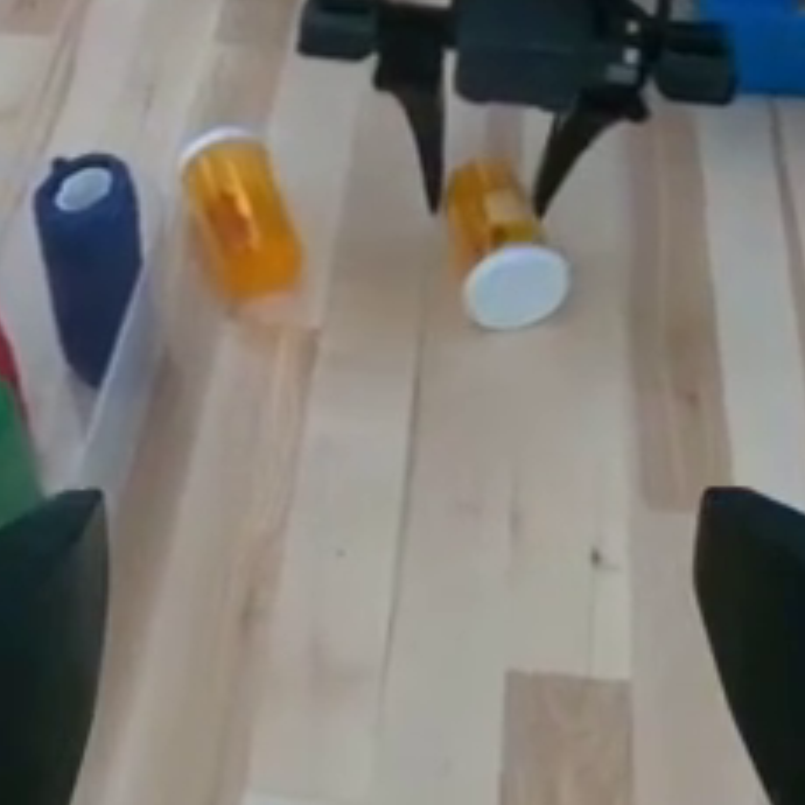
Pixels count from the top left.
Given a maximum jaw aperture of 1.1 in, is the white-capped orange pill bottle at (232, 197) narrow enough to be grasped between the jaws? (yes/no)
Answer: No
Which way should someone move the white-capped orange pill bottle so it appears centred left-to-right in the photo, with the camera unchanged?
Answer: right
